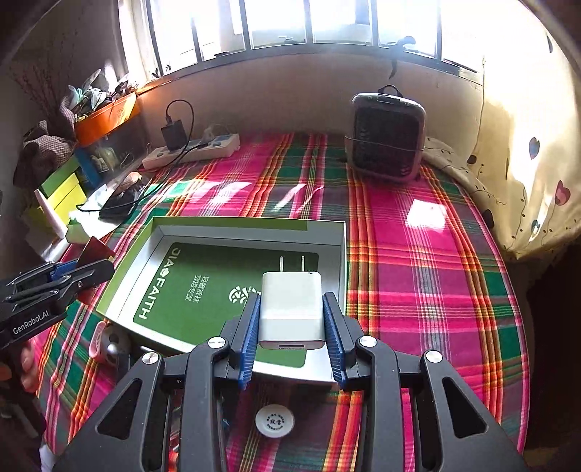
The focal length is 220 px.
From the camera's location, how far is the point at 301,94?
410mm

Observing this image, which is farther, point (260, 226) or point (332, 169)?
point (332, 169)

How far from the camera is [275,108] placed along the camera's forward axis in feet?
1.458

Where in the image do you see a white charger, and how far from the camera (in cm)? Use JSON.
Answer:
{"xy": [290, 308], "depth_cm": 10.7}

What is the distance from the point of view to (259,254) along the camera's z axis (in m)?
0.239

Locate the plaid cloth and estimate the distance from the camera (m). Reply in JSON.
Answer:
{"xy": [418, 276], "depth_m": 0.202}

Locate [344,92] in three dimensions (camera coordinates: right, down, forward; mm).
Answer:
(116, -319, 384)

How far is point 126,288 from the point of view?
0.210 meters

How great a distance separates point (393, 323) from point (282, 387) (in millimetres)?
109

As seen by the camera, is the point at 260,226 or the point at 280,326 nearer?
the point at 280,326

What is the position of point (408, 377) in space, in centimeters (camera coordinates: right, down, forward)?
(4.3, 4.8, 6.1)

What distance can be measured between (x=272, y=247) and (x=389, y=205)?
0.169 m

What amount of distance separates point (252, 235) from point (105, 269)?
155 millimetres

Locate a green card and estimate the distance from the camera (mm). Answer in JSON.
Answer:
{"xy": [202, 287], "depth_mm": 216}

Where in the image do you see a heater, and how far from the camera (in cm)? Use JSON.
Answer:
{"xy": [386, 136], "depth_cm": 26.4}

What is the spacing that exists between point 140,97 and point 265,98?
0.415 m

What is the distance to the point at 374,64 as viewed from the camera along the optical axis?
1.042 feet

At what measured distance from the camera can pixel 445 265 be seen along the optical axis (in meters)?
0.206

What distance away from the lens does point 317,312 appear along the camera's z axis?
10.5cm

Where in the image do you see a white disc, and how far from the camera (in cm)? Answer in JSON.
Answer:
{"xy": [273, 420], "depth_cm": 11.7}

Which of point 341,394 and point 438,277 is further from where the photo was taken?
point 438,277

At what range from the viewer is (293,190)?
1.032ft
